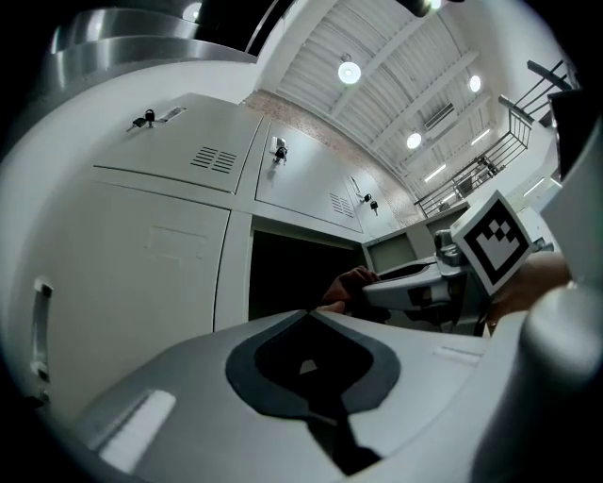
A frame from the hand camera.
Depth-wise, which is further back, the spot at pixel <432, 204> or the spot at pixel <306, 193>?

the spot at pixel <432, 204>

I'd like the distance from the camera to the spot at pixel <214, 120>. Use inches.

about 9.8 in

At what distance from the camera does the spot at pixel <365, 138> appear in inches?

about 143.2 in

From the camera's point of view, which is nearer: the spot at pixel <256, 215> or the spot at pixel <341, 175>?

the spot at pixel <256, 215>

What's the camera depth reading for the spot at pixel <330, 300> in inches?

about 6.8 in

